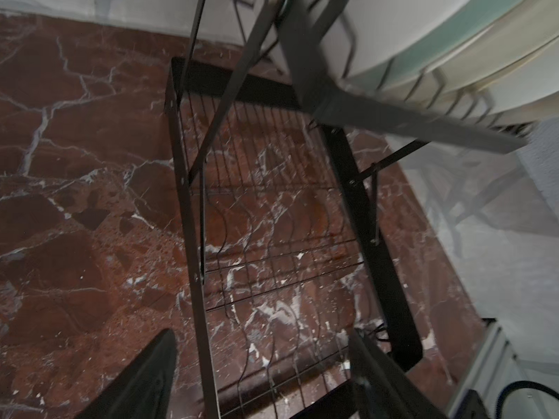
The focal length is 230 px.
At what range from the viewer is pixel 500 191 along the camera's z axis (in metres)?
0.54

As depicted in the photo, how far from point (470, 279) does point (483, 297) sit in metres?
0.04

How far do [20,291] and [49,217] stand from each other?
0.218 feet

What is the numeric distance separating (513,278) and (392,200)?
305 millimetres

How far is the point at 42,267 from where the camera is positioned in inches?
8.08

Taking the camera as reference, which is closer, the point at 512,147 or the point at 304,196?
the point at 512,147

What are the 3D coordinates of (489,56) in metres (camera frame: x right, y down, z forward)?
(0.092, -0.063, 0.110)

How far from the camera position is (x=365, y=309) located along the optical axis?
0.39 metres

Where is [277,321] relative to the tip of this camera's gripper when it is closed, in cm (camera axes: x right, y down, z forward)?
(0.4, 8.7, 21.6)

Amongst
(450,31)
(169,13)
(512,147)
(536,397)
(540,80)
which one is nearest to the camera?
(450,31)

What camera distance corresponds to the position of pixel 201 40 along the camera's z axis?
41.2cm

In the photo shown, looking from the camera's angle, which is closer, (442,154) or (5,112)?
(5,112)

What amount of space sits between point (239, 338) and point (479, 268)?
612 mm

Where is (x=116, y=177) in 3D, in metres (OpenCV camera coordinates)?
(-0.191, -0.035, 0.263)

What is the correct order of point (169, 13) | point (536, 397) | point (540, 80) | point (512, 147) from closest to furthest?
1. point (540, 80)
2. point (512, 147)
3. point (169, 13)
4. point (536, 397)

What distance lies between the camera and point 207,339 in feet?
0.67

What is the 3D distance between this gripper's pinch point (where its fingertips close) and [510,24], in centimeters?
15.1

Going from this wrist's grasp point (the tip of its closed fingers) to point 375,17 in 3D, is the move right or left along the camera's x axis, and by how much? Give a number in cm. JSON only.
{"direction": "right", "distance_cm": 4.1}

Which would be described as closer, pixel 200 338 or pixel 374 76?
pixel 374 76

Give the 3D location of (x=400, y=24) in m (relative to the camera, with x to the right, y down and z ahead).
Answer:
(0.041, -0.058, 0.082)

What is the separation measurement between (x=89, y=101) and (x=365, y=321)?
485 millimetres

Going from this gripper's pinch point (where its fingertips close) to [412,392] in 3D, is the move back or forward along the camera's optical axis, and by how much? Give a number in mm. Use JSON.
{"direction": "back", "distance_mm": 31}

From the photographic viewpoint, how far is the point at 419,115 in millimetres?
122

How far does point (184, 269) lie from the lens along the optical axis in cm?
27.0

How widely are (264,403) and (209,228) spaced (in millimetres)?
201

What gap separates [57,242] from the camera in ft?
0.71

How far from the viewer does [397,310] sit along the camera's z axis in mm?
358
